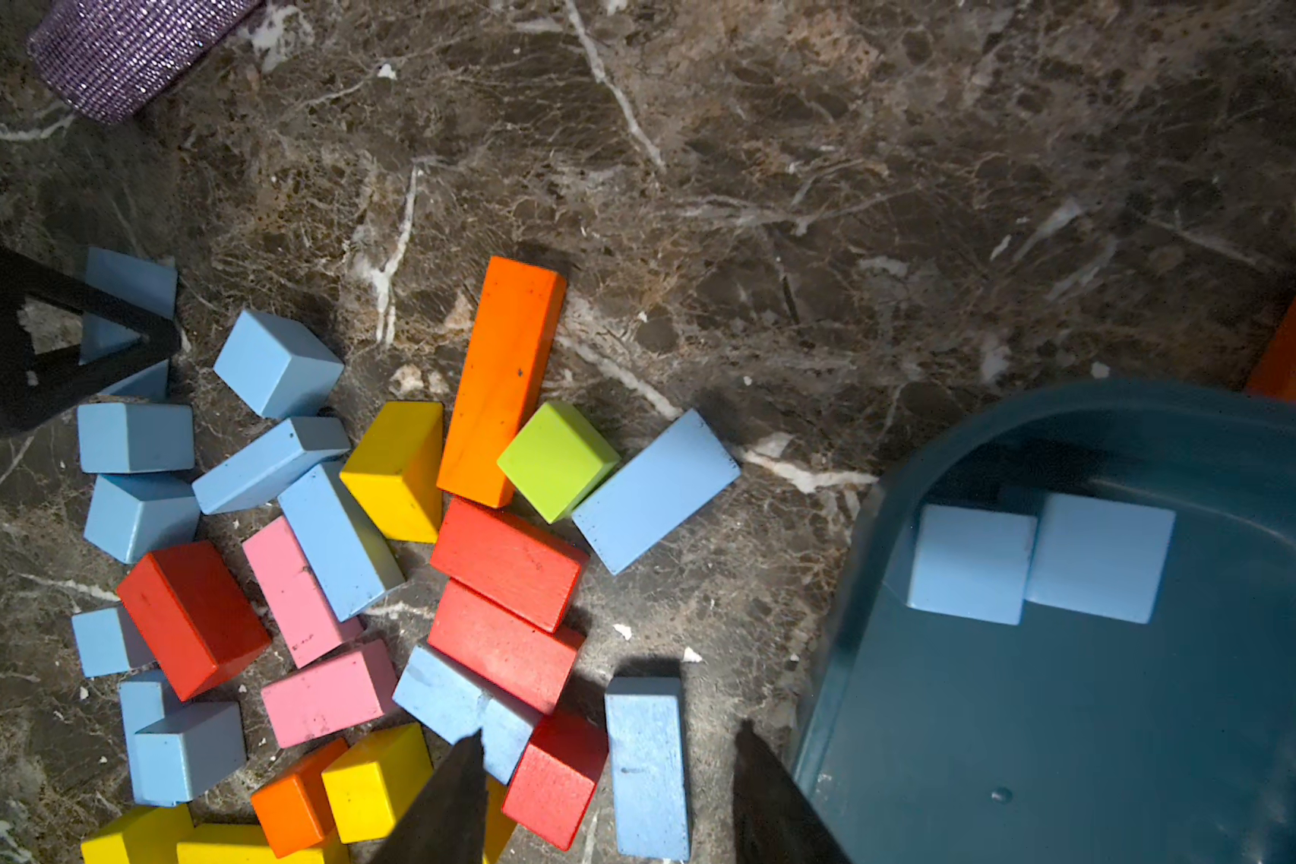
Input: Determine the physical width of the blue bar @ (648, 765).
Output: About 2.9 centimeters, judging by the image.
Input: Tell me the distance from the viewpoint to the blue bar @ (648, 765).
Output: I'd estimate 19.5 centimeters.
